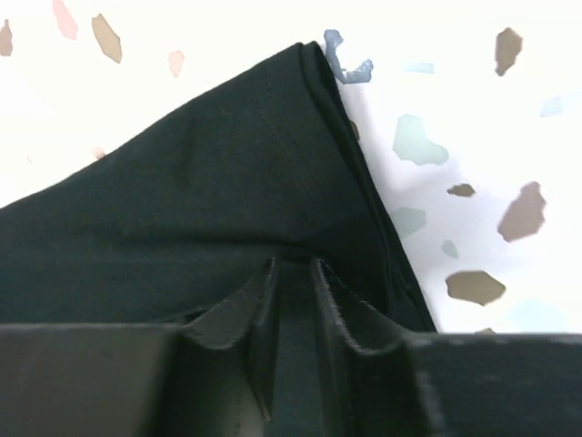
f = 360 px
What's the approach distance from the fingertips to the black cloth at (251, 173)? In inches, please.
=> 1.3
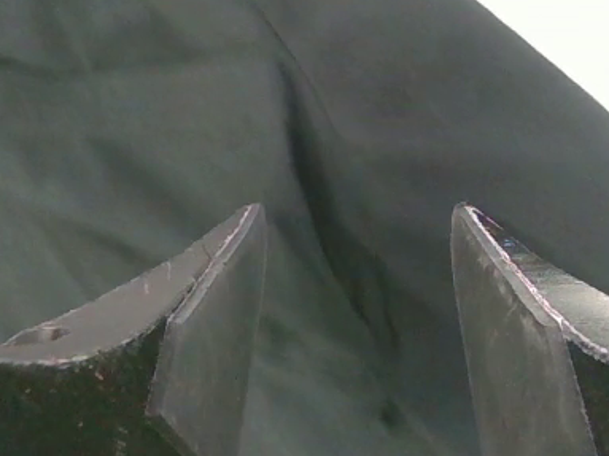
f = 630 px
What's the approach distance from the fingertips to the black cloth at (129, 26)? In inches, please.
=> 2.5
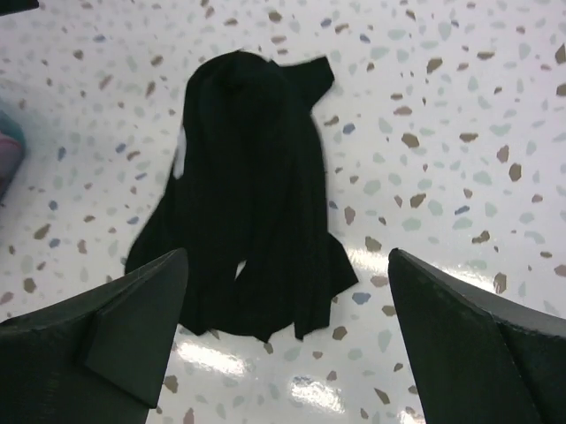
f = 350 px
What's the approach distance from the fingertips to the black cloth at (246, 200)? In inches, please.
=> 6.4
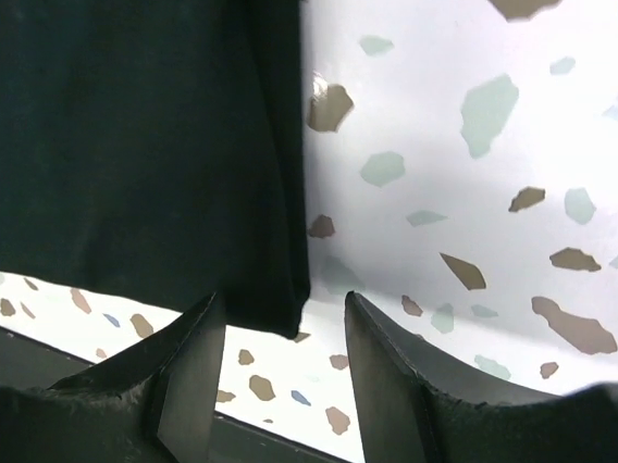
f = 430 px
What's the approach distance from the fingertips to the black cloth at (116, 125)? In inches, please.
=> 2.0
